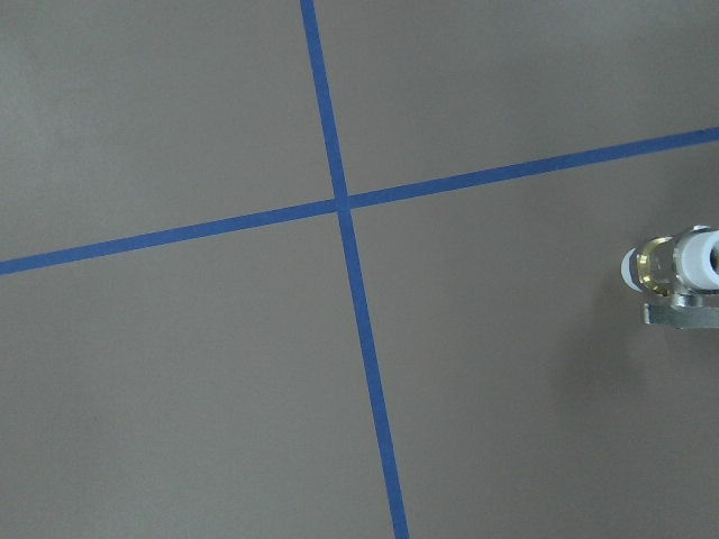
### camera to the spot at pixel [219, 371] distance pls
38.5 centimeters

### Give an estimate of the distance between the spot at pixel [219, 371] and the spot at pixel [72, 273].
13.4 centimeters

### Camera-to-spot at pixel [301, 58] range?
39.3 centimeters

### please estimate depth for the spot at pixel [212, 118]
39.3 centimeters

